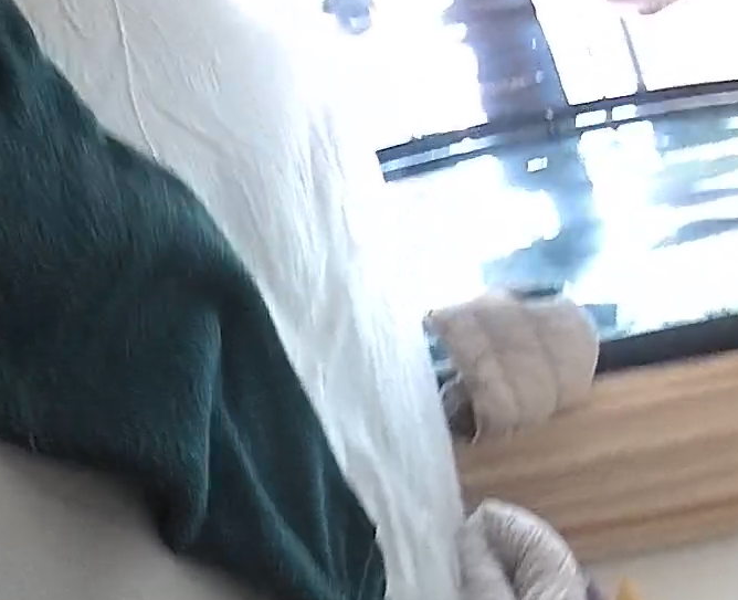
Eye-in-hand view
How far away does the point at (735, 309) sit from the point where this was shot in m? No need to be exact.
2.6 m
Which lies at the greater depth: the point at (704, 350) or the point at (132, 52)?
the point at (704, 350)
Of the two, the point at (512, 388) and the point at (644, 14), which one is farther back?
the point at (644, 14)
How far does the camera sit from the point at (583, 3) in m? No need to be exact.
3.0 m
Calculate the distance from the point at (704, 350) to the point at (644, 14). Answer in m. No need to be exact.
1.7 m
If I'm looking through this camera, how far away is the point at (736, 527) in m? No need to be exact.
2.7 m
